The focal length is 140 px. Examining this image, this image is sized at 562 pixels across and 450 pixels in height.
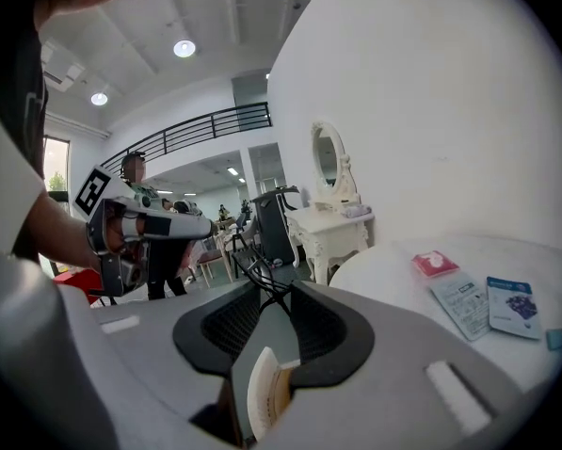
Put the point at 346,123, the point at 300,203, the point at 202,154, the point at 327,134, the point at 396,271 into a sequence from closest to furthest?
the point at 396,271, the point at 346,123, the point at 327,134, the point at 300,203, the point at 202,154

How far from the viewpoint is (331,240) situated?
2.724ft

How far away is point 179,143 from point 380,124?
4.326 metres

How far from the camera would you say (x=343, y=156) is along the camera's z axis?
2.997ft

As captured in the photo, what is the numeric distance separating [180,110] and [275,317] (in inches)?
203.54

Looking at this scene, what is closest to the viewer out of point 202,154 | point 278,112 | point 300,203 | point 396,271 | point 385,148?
point 396,271

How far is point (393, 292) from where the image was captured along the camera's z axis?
0.770 feet

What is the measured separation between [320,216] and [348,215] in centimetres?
27.2

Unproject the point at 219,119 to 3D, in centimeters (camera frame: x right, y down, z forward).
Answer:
(-159.4, -273.9, 295.2)

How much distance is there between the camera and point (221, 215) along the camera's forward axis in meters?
6.916

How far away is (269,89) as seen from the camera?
2329 mm

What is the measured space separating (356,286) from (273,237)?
165.6 cm

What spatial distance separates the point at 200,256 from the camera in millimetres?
1781

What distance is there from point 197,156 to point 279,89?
245.4cm

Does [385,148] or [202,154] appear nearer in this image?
[385,148]

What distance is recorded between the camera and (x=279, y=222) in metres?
1.876

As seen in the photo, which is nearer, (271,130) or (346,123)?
(346,123)

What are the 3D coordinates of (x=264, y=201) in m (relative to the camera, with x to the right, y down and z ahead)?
(-0.209, -0.301, 1.825)

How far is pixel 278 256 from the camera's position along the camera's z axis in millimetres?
1969

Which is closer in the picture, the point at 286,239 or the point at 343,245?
the point at 343,245

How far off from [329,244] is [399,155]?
0.603m

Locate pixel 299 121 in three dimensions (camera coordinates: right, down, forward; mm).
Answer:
(239, -1268, 1495)

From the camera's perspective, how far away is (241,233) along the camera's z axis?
1.854 metres
